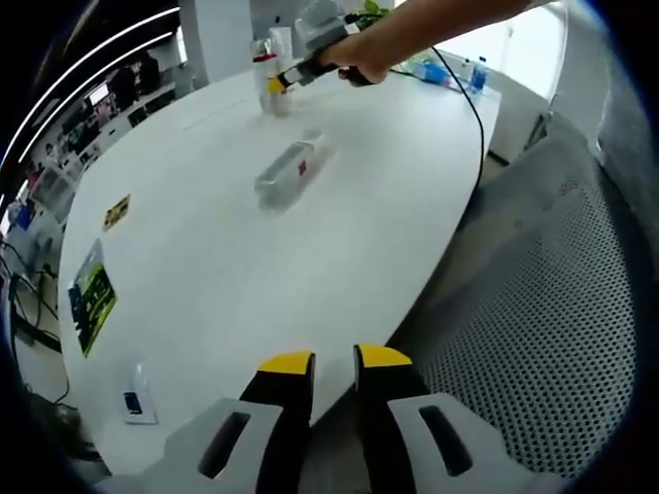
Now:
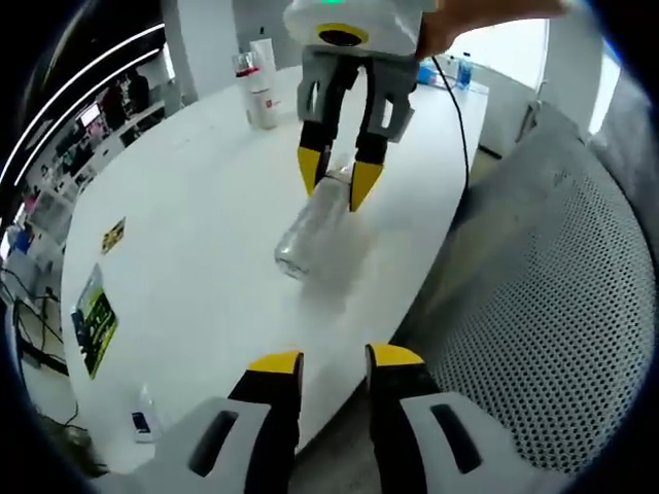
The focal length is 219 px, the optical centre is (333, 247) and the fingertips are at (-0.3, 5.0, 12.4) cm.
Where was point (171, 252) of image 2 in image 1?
[173, 233]
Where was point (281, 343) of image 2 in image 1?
[283, 333]
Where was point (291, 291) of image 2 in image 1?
[293, 281]
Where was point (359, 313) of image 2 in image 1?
[359, 307]
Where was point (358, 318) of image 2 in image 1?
[358, 312]
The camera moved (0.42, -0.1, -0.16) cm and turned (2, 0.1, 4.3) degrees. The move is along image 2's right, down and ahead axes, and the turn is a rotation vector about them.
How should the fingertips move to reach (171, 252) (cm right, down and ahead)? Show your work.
Same point in image 1: (173, 233)
Lens distortion: too large to triangulate
Depth ≈ 20.3 cm
Right of the camera ≈ -18.8 cm
Down from the camera ≈ 0.6 cm
Offset = (right, down, depth) - fingertips = (-18.8, 0.6, 20.3) - (-0.3, 5.0, 12.4) = (-18.5, -4.4, 7.9) cm
Between the fingers? no
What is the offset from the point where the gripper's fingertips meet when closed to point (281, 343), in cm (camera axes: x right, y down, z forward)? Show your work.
Same point in image 1: (283, 333)
Lens distortion: small
Corrected for the turn = (283, 333) rotated by (-2, -0.1, -4.3) degrees = (289, 346)
Disparity in x = 289 - 281 = 8 px, too small to triangulate
Depth ≈ 14.9 cm
Right of the camera ≈ -3.9 cm
Down from the camera ≈ 7.2 cm
Offset = (right, down, depth) - fingertips = (-3.9, 7.2, 14.9) - (-0.3, 5.0, 12.4) = (-3.6, 2.2, 2.5) cm
Between the fingers? no
